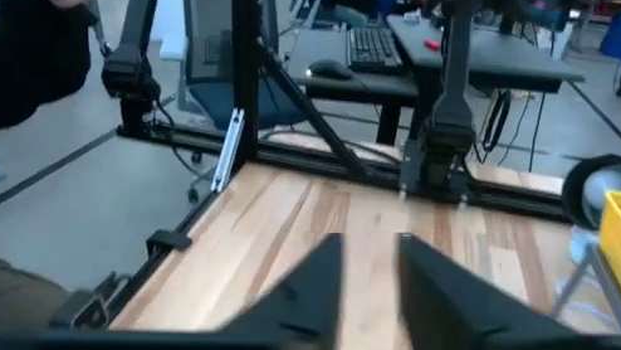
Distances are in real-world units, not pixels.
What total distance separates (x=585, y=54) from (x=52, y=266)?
6486mm

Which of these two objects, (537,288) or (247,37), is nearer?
(537,288)

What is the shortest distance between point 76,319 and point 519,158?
299.6cm

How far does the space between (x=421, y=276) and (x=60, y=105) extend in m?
3.44

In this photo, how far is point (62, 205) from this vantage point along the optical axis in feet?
6.52

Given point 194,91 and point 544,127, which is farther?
point 544,127

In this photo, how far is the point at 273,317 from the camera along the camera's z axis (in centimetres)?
6.2

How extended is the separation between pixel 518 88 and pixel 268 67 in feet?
2.44

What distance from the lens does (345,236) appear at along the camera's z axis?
637mm

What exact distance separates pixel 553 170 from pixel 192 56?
243.8 cm

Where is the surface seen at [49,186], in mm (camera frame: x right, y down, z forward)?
(-1315, 62, 2114)

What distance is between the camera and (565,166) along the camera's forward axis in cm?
279.2

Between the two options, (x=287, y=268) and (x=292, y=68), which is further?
(x=292, y=68)

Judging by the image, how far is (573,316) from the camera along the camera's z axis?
0.52 m

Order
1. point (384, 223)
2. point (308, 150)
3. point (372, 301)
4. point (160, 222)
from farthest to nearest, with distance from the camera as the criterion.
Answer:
point (160, 222)
point (308, 150)
point (384, 223)
point (372, 301)

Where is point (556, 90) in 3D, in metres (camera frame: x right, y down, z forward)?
(0.670, -0.231, 1.078)

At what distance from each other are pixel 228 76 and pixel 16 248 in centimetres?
120.6

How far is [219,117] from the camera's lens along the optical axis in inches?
67.39

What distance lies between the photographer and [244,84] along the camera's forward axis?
72.8 centimetres

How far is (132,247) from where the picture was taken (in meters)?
1.78

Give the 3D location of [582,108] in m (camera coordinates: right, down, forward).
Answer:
(2.705, -0.655, 3.910)

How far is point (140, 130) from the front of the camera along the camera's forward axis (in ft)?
2.78

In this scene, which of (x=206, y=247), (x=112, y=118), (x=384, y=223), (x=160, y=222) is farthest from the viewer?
(x=112, y=118)
